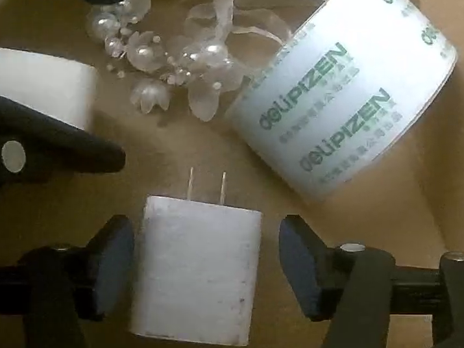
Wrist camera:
Q1. If something were placed exactly halfway between the tape roll at pixel x=343, y=95 and the bead-and-ribbon garland at pixel x=178, y=47, would it appear to the right of the tape roll at pixel x=343, y=95? Return JSON.
A1. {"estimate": "no"}

Q2. With +z pointing forward from the camera, does the tape roll at pixel x=343, y=95 have the greater z coordinate compared with the bead-and-ribbon garland at pixel x=178, y=47? Return JSON.
A2. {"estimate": "no"}

Q3. Would rotating the camera to the right push the tape roll at pixel x=343, y=95 further from the centre of view? Return JSON.
A3. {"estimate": "no"}

Q4. Sweeping upward from the bottom border of the picture, would the tape roll at pixel x=343, y=95 be reached after the white charger plug at pixel x=197, y=270? Return JSON.
A4. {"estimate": "yes"}

Q5. If depth is the z coordinate along the optical axis, pointing away from the lens, is the depth of the white charger plug at pixel x=197, y=270 higher than that of the bead-and-ribbon garland at pixel x=178, y=47? Return JSON.
A5. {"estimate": "no"}

Q6. If the items were listed from top to bottom as they appear in the image, would the tape roll at pixel x=343, y=95 come after the white charger plug at pixel x=197, y=270? Return JSON.
A6. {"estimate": "no"}

